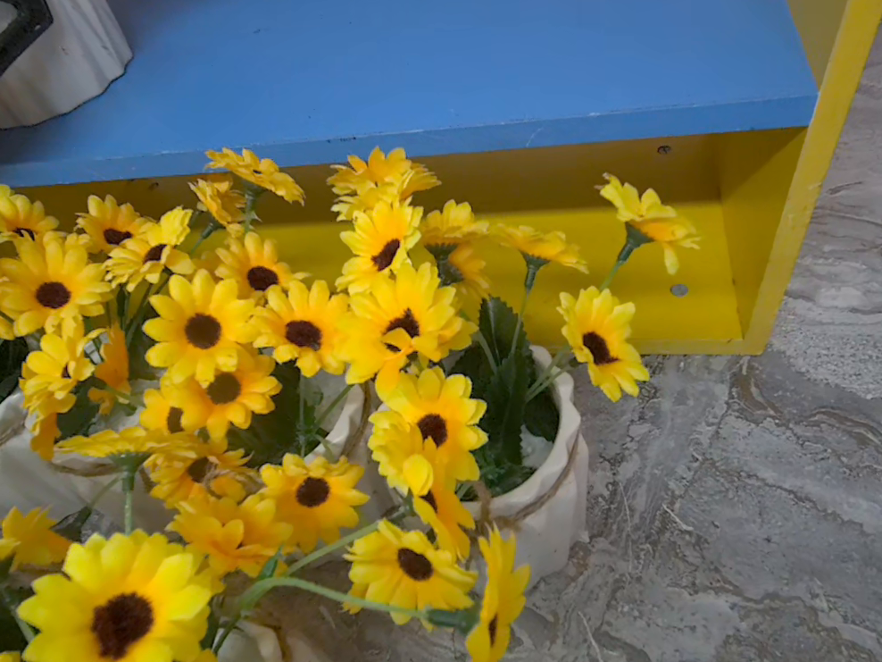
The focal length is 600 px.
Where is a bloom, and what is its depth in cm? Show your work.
Pixel: (594, 318)
Endpoints: (591, 288), (617, 400)
Span in the image = sqrt((617 - 591)^2 + (400 - 288)^2) = 115 px
Actual span: about 3.8 cm
Distance = focal length * actual span / span in the image = 600 * 3.8 / 115 = 19.8 cm
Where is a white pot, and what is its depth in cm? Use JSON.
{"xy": [77, 58], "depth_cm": 33.5}
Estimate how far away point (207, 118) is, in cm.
31.1
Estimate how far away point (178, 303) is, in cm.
20.5
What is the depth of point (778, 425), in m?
0.309
